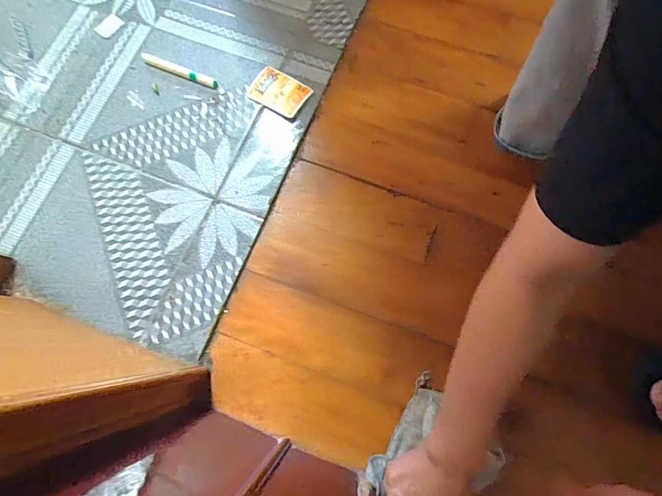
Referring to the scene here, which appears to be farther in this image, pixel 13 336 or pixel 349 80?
pixel 349 80

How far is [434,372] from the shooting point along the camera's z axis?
487 millimetres

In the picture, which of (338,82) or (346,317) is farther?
(338,82)

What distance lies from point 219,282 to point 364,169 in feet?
0.864

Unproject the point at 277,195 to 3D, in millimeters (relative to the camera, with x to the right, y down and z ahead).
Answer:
(-77, -77, 565)

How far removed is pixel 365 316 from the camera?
516mm

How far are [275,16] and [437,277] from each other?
1.678 ft

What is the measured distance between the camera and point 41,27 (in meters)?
0.644

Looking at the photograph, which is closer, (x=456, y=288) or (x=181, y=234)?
(x=456, y=288)

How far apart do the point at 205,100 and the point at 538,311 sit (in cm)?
54.9

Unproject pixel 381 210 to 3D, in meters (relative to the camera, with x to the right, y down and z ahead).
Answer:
(0.075, -0.054, 0.556)

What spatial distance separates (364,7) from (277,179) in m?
0.342

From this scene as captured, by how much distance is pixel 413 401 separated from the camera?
0.482 m

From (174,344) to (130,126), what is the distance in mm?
338

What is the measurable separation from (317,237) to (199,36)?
0.395 meters

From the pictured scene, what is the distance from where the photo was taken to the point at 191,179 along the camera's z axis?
1.893ft

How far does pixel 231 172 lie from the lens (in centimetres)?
57.5

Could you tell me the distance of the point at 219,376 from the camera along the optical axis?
0.511m

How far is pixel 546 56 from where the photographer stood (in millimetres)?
349

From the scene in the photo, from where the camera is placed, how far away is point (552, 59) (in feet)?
1.145

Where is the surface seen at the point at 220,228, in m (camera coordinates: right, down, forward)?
(-0.155, -0.028, 0.555)
